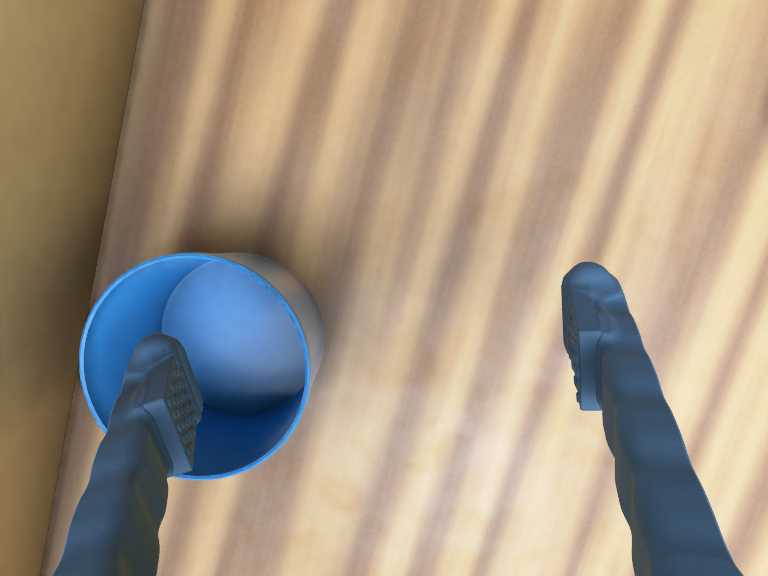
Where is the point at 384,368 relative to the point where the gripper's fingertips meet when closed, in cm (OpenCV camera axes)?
(0.3, 2.3, 8.4)

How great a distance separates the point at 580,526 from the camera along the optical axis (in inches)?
10.53

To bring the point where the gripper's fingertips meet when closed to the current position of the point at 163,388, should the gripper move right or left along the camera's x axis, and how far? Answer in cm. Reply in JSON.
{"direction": "left", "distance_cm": 5.8}

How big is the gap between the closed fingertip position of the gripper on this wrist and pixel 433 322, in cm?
8.5

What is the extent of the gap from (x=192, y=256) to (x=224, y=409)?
10.2 centimetres

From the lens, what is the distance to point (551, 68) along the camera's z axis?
0.24 m

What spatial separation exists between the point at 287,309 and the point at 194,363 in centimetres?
9.4

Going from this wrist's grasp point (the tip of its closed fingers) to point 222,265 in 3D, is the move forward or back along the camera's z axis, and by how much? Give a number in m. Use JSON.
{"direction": "forward", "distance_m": 0.078}

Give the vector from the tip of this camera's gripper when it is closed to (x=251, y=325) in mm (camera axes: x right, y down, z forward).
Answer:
(-63, 1, 81)

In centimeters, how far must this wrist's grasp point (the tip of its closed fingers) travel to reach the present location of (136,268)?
9.5

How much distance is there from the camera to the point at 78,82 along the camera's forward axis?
0.677ft

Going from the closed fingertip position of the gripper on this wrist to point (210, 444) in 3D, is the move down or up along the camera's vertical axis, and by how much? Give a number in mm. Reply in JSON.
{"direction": "down", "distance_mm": 52}

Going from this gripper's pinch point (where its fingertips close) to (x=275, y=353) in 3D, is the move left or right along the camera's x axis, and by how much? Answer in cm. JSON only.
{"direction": "left", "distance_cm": 5.1}

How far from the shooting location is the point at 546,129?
0.799 feet

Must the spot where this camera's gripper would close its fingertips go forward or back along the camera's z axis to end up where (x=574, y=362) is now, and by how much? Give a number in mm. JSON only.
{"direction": "back", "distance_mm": 22}

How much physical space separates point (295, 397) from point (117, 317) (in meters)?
0.09

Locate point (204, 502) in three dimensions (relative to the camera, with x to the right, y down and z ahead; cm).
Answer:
(-9.5, 11.3, 27.1)

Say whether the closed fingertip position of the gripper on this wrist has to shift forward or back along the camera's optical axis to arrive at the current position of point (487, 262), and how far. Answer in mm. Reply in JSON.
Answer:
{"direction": "forward", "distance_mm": 76}

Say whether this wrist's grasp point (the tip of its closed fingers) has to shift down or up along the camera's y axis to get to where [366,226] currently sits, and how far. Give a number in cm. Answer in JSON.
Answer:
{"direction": "up", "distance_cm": 4.7}

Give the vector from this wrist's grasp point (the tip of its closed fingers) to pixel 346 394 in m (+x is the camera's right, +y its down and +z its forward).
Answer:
(-0.016, 0.037, 0.086)
